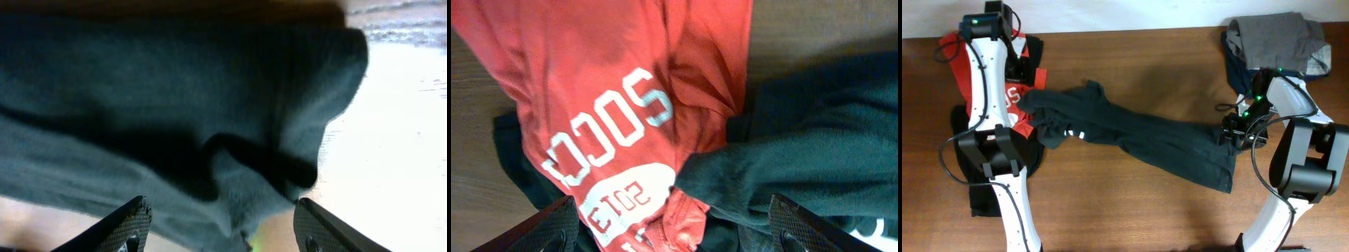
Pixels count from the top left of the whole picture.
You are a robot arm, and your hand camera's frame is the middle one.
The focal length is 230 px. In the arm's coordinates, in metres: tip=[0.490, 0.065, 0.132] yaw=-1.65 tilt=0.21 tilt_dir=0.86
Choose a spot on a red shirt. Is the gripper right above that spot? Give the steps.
Red shirt: at (612, 91)
Spot straight below the gripper: (697, 120)
Gap right in the picture ≈ -0.073 m
Gap up in the picture ≈ 0.027 m
Picture right, in the arm's axes = (cos(yaw), sin(yaw)) = (cos(-1.65), sin(-1.65)) = (-0.079, -0.997)
Picture up, in the arm's axes = (-sin(yaw), cos(yaw)) = (0.997, -0.079)
Move = gap right · picture right + gap up · picture up = -0.073 · (-0.079, -0.997) + 0.027 · (0.997, -0.079) = (0.033, 0.071) m
Goal = tip + move = (0.490, 0.065) + (0.033, 0.071) = (0.523, 0.136) m
Length of the move = √(0.033² + 0.071²) = 0.078 m
Lined up (within 0.02 m)? 0.078 ≥ 0.02, so no
